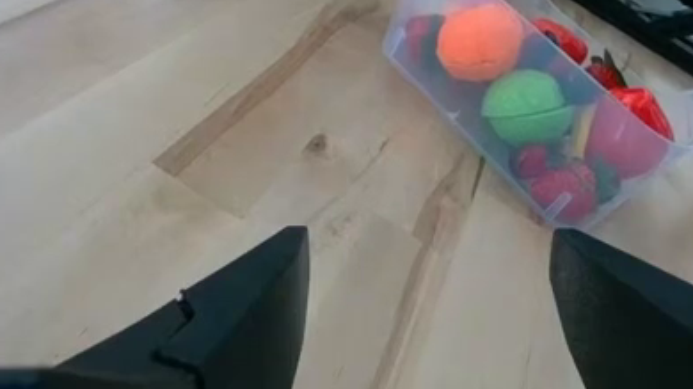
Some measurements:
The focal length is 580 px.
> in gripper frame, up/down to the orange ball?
1.1 cm up
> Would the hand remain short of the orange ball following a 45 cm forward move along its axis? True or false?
False
